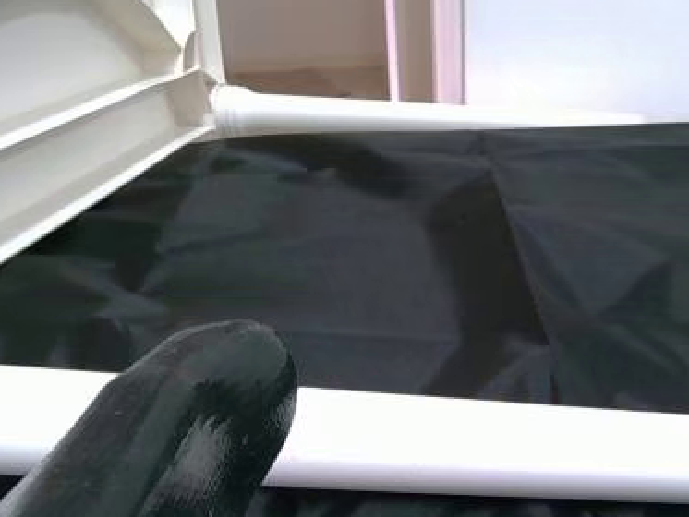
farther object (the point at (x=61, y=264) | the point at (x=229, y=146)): point at (x=229, y=146)
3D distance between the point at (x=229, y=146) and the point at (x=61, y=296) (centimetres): 23.4
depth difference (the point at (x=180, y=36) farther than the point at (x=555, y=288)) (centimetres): 22.8
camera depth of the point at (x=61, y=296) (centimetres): 38.7
